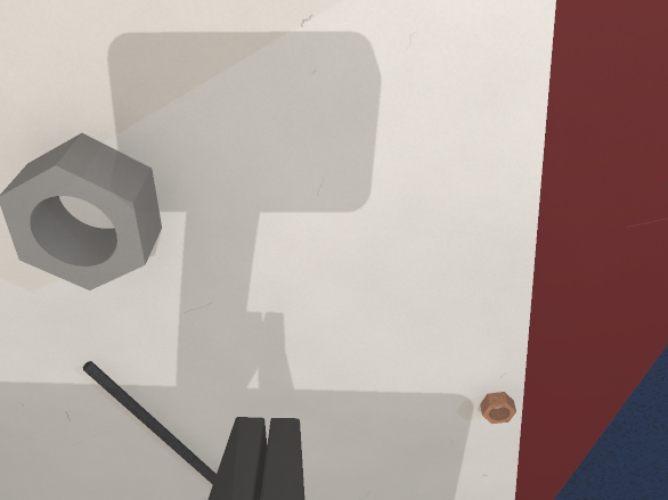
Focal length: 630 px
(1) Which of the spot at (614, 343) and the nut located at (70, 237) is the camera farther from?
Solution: spot at (614, 343)
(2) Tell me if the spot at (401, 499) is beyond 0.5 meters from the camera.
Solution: No.
